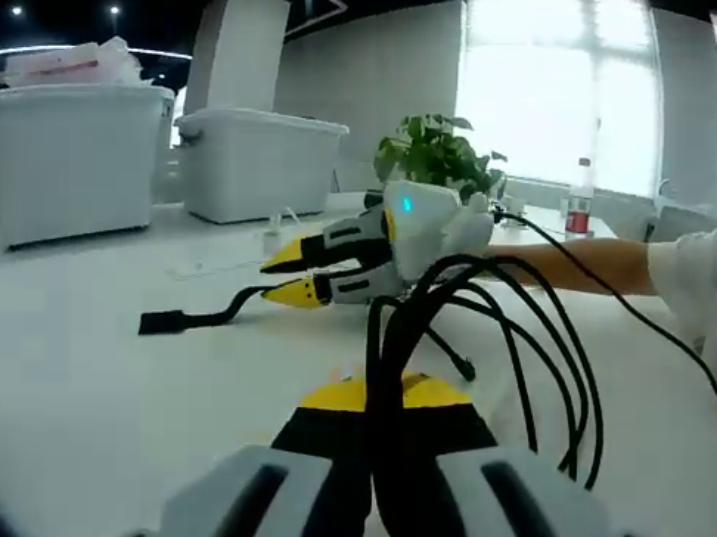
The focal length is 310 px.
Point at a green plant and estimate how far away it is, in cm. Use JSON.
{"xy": [427, 151], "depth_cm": 89.0}
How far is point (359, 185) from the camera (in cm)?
171.8
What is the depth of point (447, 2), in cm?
247.4
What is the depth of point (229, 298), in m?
0.298
